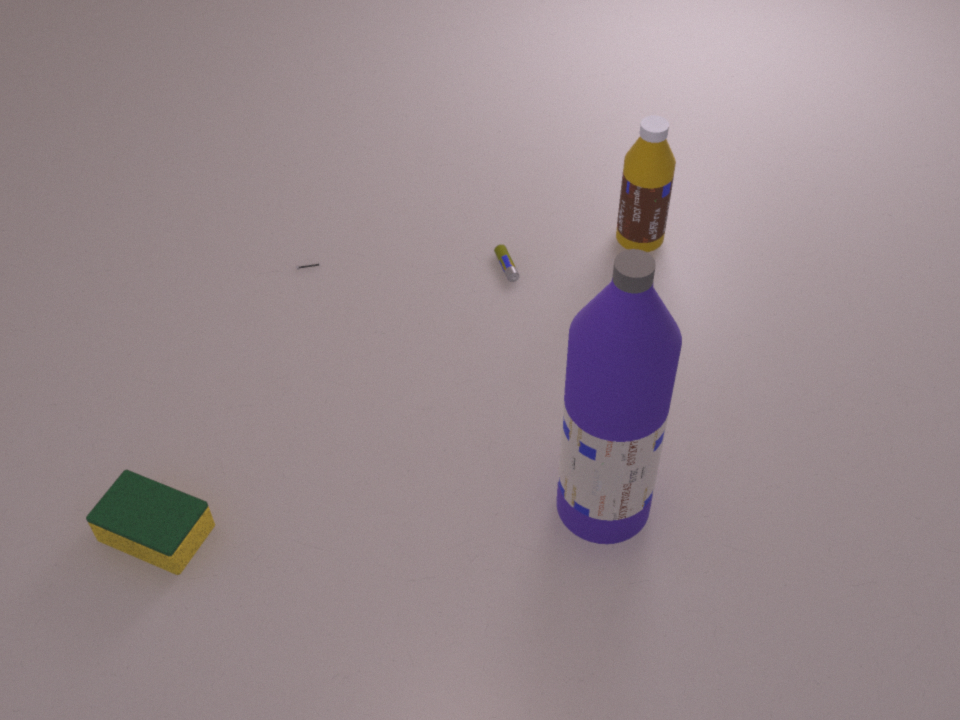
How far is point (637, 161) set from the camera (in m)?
1.151

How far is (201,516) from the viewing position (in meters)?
0.965

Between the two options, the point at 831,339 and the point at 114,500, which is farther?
the point at 831,339

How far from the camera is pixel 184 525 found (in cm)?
95.1

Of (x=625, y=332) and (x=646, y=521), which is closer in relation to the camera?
(x=625, y=332)

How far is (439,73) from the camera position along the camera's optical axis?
147.9 centimetres

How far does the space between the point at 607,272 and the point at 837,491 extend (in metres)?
0.358

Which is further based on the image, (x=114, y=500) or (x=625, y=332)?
(x=114, y=500)

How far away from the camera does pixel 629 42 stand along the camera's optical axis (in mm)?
1524

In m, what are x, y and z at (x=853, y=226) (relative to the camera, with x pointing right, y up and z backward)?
(0.440, 0.157, -1.260)

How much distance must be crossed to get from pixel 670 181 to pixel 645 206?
3.8 cm

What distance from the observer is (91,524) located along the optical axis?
0.961 metres

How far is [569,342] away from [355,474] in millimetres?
304

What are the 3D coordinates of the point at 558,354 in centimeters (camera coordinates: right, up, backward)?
(8.3, 0.6, -113.2)

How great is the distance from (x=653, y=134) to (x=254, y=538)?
57.8 centimetres

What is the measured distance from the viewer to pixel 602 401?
829mm

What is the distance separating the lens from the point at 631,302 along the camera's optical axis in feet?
2.563

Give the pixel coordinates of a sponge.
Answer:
(151, 521)
